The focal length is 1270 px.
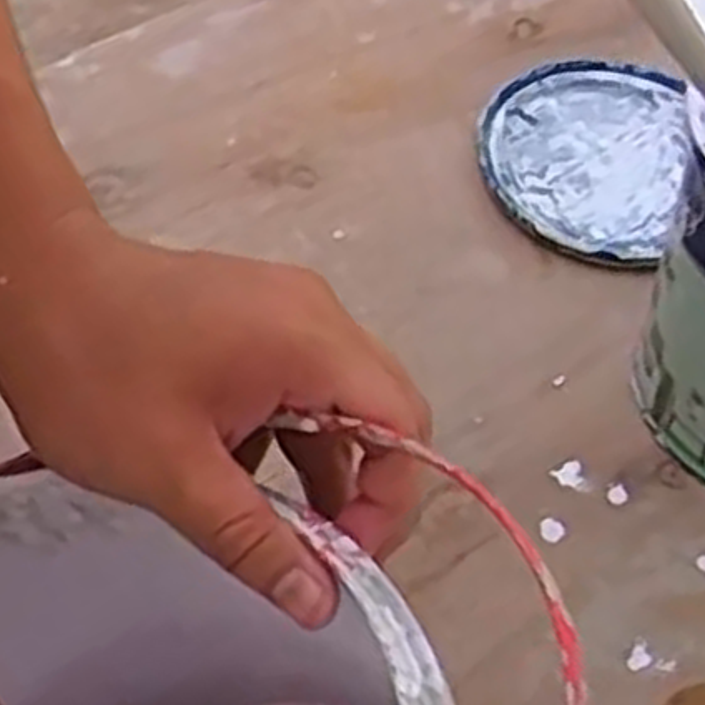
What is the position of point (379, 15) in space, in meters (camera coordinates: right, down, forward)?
(0.017, -0.207, 0.778)

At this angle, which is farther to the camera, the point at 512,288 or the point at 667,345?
the point at 512,288

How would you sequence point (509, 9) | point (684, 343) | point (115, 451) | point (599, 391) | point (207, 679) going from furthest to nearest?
point (509, 9), point (599, 391), point (684, 343), point (207, 679), point (115, 451)

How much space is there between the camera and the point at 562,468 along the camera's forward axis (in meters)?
0.574

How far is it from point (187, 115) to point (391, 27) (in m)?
0.149

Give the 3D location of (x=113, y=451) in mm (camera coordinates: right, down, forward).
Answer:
(-54, 22, 297)

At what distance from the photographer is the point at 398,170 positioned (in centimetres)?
69.7

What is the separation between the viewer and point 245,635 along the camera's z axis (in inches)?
16.88

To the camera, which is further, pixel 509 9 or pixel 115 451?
pixel 509 9

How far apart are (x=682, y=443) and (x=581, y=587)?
0.279ft

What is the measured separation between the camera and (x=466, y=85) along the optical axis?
2.429 ft

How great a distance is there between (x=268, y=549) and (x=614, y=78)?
520mm

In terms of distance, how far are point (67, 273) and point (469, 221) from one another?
1.296ft

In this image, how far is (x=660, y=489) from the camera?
569mm

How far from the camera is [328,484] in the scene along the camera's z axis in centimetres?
34.4

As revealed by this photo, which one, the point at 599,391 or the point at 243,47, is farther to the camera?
the point at 243,47

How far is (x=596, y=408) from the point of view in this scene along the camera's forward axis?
0.596m

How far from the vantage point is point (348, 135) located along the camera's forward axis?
2.341 feet

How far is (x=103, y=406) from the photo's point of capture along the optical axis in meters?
0.295

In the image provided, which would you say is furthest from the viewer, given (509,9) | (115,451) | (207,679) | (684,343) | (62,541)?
(509,9)

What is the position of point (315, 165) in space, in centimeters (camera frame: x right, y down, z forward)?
(-2.0, -10.2, 69.6)

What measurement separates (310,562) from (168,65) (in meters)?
0.489

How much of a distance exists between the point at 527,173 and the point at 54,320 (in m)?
0.435
